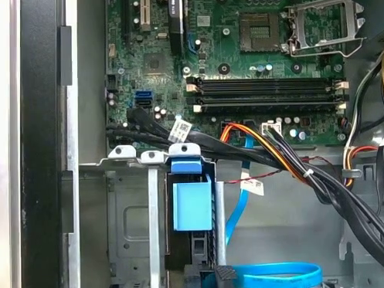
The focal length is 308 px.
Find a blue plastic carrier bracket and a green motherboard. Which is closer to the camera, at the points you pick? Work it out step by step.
Blue plastic carrier bracket: pixel (192, 203), depth: about 16.7 cm
Green motherboard: pixel (252, 50), depth: about 31.3 cm
Compare the depths: 16.7 < 31.3
Answer: blue plastic carrier bracket
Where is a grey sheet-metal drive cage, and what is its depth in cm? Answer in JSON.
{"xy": [129, 228], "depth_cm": 31.9}
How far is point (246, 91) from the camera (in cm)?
30.4
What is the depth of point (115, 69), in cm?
31.1
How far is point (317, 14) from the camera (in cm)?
31.4
